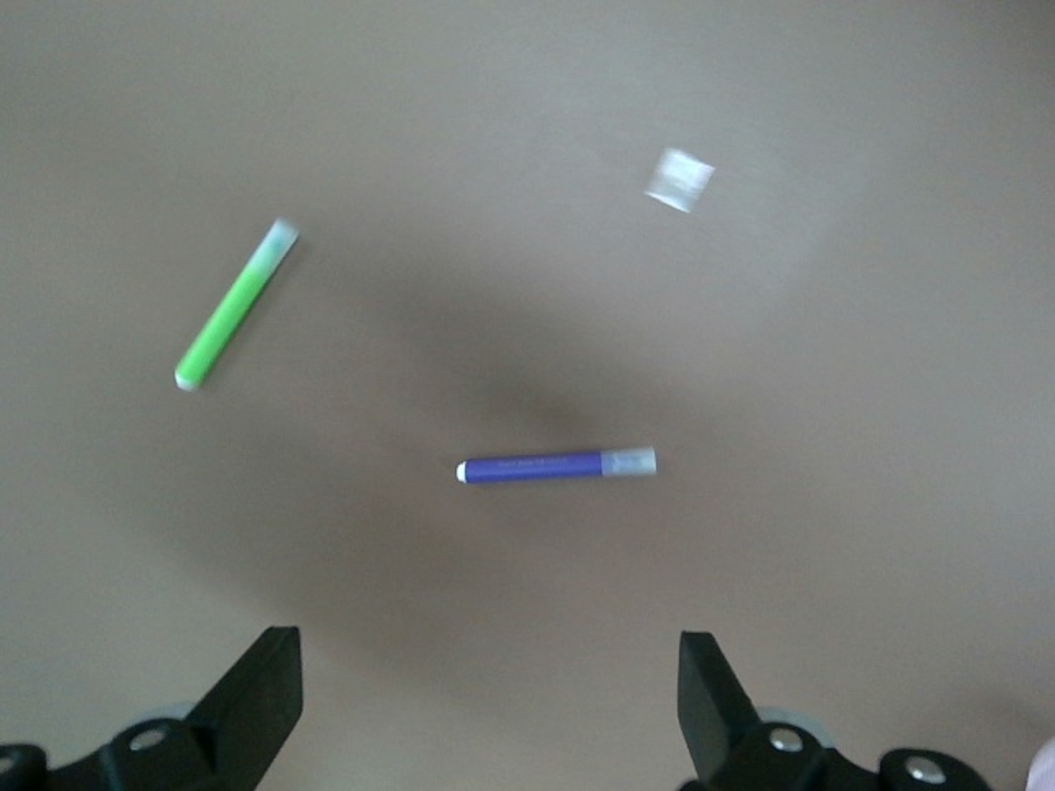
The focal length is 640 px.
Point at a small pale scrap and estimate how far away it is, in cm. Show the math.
Location: (679, 180)
Endpoints: (668, 203), (691, 157)
Apparent size = √((691 - 668)² + (203 - 157)²) = 51 px
Actual size ≈ 2.9 cm
Distance = focal length × actual size / apparent size = 640 × 2.9 / 51 = 36.4 cm
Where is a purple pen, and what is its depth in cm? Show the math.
Location: (638, 460)
Endpoints: (457, 471), (654, 461)
Apparent size = √((654 - 457)² + (471 - 461)²) = 197 px
Actual size ≈ 13.3 cm
Distance = focal length × actual size / apparent size = 640 × 13.3 / 197 = 43.2 cm
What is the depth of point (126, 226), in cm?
41.3
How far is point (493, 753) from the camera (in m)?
0.507
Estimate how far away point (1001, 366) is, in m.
0.390
